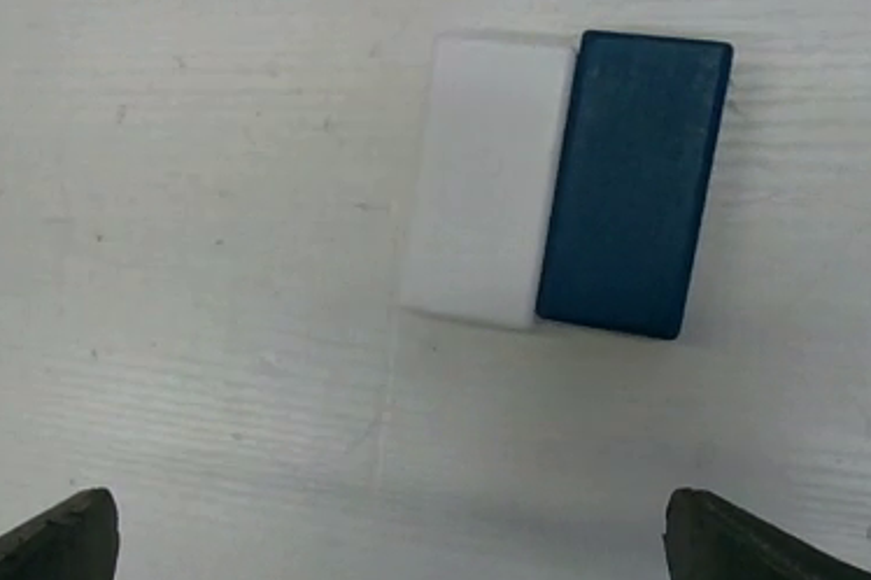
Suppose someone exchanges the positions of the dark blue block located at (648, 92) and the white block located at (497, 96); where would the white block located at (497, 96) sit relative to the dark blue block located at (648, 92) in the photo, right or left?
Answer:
right
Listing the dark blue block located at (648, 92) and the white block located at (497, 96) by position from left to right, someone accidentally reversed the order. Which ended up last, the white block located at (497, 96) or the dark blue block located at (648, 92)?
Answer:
the white block
